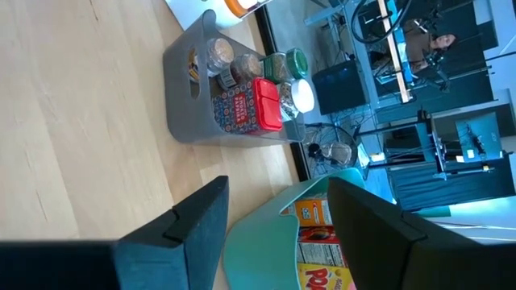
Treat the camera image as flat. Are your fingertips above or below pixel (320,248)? The fingertips appear above pixel (320,248) in the camera image.
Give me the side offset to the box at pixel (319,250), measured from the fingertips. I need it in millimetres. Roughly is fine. I need to move sideways to line up with the box at pixel (319,250), and the move is 81 mm right.
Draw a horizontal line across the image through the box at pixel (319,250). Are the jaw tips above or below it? In the image, the jaw tips are above the box at pixel (319,250).
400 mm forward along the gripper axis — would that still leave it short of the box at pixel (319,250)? no
